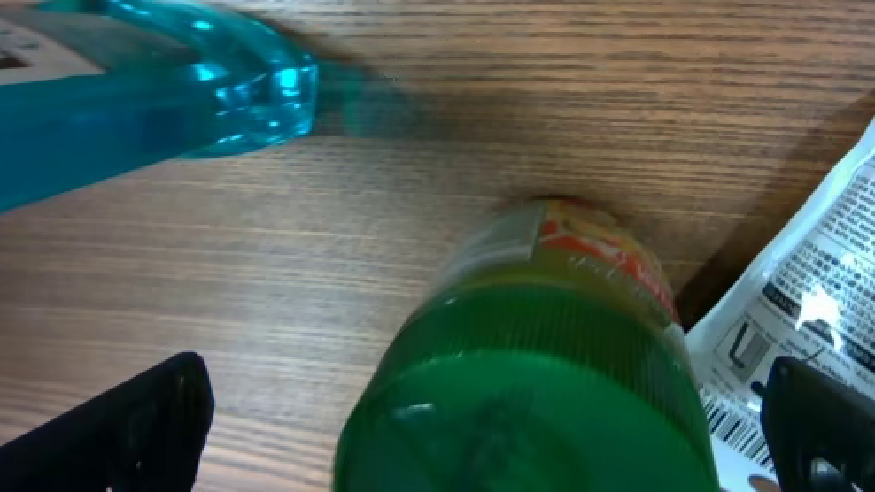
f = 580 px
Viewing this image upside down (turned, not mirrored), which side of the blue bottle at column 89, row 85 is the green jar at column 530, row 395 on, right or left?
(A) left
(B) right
(A)
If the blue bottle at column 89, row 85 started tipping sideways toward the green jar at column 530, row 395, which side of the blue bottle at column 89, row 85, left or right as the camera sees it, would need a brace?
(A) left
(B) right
(B)
